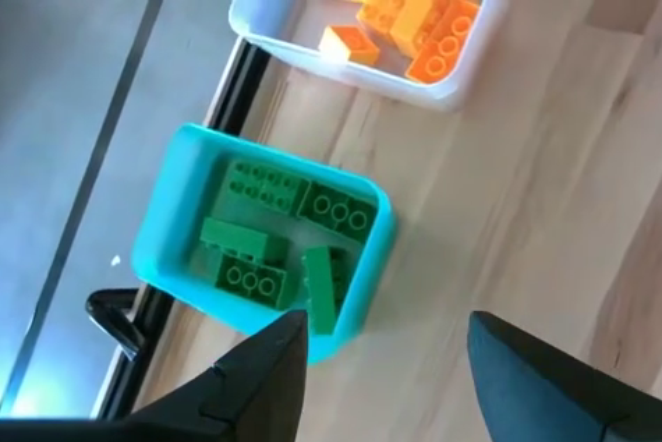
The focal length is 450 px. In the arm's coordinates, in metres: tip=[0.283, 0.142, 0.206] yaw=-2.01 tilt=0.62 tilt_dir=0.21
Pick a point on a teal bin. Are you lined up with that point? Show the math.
Teal bin: pixel (184, 181)
Where the gripper would land, going straight down: (498, 319)
Offset right in the image ≈ -0.239 m
Offset up in the image ≈ 0.114 m
Image right, in the arm's axes = (cos(yaw), sin(yaw)) = (cos(-2.01), sin(-2.01)) = (-0.425, -0.905)
Image up, in the arm's axes = (-sin(yaw), cos(yaw)) = (0.905, -0.425)
Move = offset right × image right + offset up × image up = -0.239 × (-0.425, -0.905) + 0.114 × (0.905, -0.425) = (0.205, 0.168) m
Target = tip + move = (0.283, 0.142) + (0.205, 0.168) = (0.488, 0.310) m
Distance to move = √(0.205² + 0.168²) = 0.265 m
Lined up (within 0.02 m)? 0.265 ≥ 0.02, so no
